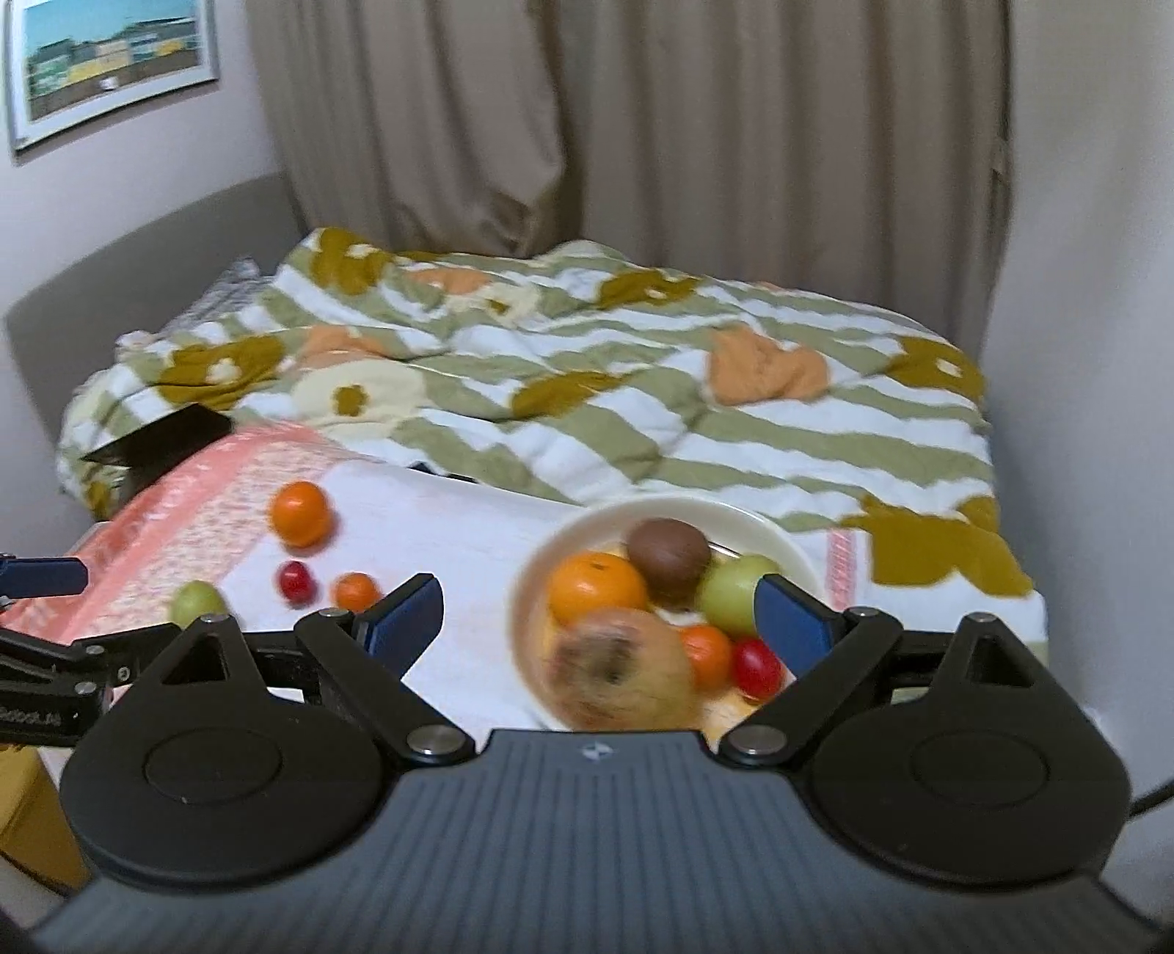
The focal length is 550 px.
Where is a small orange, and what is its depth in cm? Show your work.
Location: (588, 581)
Opposite edges: (547, 594), (640, 575)
Size in pixels = √((640 − 547)² + (594 − 575)²) = 95 px
True size ≈ 5.5 cm
Distance from the camera = focal length × true size ÷ size in pixels = 550 × 5.5 ÷ 95 = 31.8 cm
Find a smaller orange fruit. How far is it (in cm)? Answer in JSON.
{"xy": [706, 647], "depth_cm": 28.0}
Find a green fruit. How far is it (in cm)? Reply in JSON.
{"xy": [727, 588], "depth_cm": 30.1}
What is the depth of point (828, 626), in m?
0.10
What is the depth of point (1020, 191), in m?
0.78
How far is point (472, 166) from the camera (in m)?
1.32
